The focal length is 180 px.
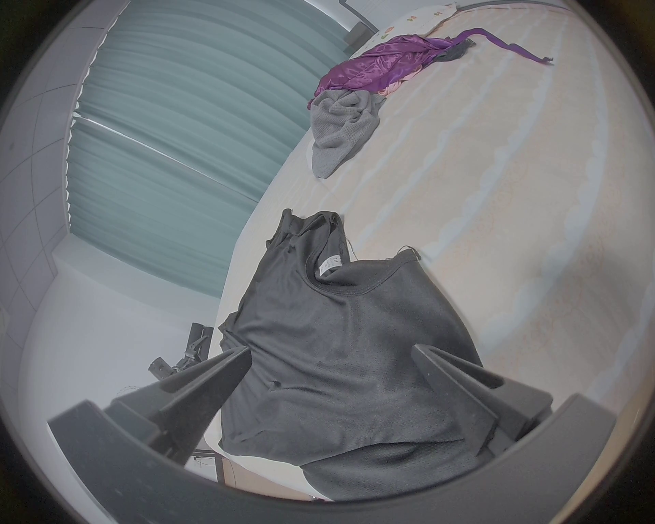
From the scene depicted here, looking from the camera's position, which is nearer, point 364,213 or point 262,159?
point 364,213

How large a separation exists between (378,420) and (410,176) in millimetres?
232

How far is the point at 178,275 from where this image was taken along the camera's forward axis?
1.912m

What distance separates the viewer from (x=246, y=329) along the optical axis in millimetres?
384

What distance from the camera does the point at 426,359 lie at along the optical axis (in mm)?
72

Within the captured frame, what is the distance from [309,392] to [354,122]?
0.419 m

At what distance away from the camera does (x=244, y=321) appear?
1.359ft

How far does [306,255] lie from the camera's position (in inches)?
10.56

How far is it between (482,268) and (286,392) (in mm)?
232

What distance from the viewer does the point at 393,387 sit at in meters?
0.107

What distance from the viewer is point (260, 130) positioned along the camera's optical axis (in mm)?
1167

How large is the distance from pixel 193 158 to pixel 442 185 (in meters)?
1.810

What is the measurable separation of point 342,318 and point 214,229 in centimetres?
195.3

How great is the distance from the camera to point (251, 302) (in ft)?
1.393

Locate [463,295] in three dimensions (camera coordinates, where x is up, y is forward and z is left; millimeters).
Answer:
(-22, 100, -92)

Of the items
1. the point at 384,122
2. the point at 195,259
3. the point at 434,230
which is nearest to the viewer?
the point at 434,230

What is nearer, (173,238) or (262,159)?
(262,159)

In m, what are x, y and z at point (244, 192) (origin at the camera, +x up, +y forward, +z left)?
(0.650, 1.489, 0.769)

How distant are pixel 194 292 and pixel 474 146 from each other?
2874 millimetres

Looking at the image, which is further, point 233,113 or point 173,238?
point 173,238

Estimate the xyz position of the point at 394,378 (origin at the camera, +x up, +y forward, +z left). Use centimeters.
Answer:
(-8.4, 10.9, -4.8)

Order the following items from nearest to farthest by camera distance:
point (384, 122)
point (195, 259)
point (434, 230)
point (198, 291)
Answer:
1. point (434, 230)
2. point (384, 122)
3. point (195, 259)
4. point (198, 291)

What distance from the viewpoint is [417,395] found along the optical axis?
92 millimetres
